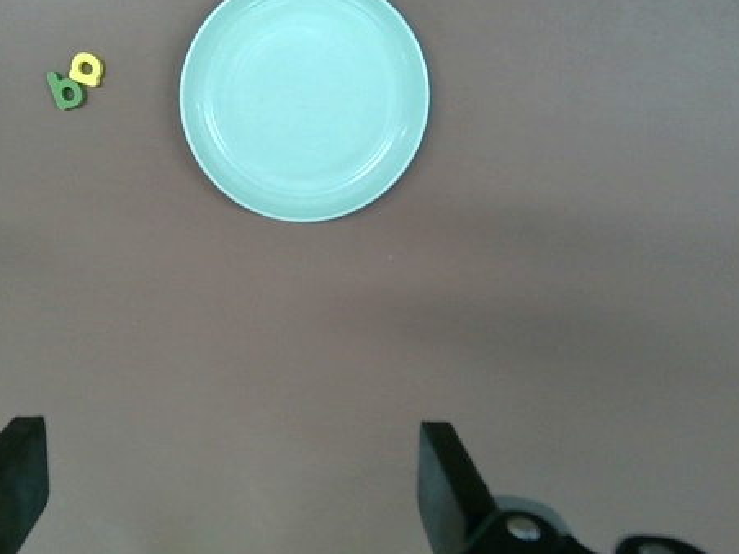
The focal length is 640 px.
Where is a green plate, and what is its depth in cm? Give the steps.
Position in the image: (303, 72)
Opposite edges: (180, 96), (429, 96)
Apparent span = 429 - 180 = 249 px
Actual span: about 19.8 cm
Depth = focal length * actual span / apparent span = 640 * 19.8 / 249 = 50.9 cm
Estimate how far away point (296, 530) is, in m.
0.63
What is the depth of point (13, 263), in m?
0.57
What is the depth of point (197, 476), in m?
0.62
